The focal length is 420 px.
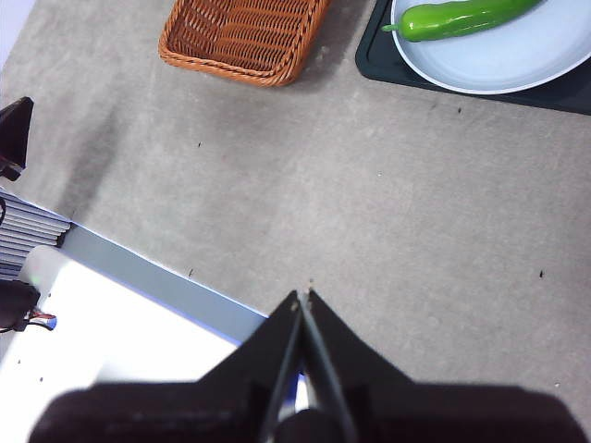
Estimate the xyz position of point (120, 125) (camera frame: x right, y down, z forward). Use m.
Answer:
(-0.243, -0.134, 0.586)

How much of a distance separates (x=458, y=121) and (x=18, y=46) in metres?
0.762

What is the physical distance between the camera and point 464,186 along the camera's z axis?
380 mm

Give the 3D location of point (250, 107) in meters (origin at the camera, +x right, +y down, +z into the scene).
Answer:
(-0.054, -0.137, 0.502)

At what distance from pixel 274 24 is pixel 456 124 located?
0.844ft

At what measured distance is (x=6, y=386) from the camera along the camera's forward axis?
0.555 meters

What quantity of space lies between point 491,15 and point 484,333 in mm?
284

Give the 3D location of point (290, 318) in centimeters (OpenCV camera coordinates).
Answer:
(-0.1, 2.5, 10.7)

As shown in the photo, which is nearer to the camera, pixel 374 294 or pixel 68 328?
pixel 374 294

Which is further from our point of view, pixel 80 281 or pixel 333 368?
pixel 80 281

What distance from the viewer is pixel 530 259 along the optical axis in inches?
13.54

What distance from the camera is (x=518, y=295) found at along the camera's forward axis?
34.1cm

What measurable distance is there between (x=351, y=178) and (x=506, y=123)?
15.0 cm

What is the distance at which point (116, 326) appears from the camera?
20.02 inches

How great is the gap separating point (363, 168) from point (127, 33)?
44.2cm

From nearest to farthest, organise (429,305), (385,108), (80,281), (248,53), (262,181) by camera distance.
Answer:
(429,305), (385,108), (262,181), (248,53), (80,281)

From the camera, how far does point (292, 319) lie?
0.107 m

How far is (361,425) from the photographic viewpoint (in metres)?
0.063

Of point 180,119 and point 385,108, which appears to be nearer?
point 385,108

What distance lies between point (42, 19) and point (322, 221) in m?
0.662

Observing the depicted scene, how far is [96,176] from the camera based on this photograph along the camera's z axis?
0.580 m

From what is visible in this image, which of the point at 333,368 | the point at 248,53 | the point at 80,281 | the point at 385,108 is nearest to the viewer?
the point at 333,368

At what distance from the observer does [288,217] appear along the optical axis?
44.6cm
